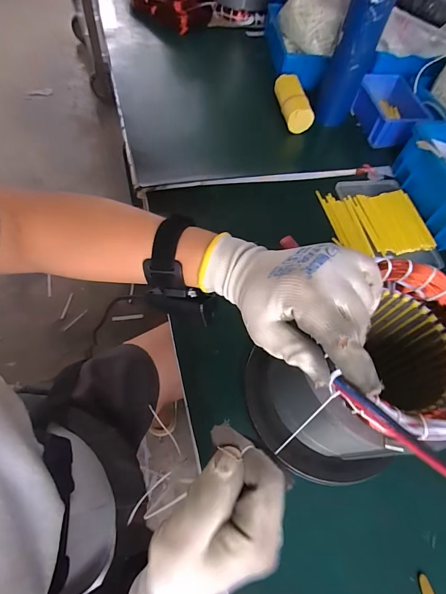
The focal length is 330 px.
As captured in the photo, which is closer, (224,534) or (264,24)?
(224,534)

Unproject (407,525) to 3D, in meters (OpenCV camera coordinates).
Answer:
(0.206, 0.259, 0.337)

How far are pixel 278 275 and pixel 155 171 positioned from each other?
0.365 m

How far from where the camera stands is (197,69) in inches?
27.68

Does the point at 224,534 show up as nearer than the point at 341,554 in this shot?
Yes

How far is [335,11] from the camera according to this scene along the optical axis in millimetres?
676

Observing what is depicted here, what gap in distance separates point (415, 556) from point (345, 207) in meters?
0.473

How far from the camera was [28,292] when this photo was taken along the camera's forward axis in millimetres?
1279

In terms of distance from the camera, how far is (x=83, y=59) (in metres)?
2.219

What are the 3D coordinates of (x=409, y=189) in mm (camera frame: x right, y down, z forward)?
(330, -181, 589)

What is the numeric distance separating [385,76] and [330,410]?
2.273ft

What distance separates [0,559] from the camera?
19.5 centimetres

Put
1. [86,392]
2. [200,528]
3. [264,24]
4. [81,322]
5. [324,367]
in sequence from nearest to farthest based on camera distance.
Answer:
[200,528] < [324,367] < [86,392] < [264,24] < [81,322]

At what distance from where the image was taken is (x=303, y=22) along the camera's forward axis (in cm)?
66.7

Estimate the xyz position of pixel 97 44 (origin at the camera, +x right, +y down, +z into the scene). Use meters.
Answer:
(-0.704, -1.391, 2.017)

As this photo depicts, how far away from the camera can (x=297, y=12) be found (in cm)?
67.7

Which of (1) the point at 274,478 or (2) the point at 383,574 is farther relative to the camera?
(2) the point at 383,574

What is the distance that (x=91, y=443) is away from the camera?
1.470 feet

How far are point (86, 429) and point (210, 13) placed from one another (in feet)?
2.863

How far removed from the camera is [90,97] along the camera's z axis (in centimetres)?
189.2

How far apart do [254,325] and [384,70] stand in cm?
66.2

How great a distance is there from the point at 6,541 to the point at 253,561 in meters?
0.164

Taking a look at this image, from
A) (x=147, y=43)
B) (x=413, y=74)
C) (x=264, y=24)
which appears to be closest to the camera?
(x=413, y=74)
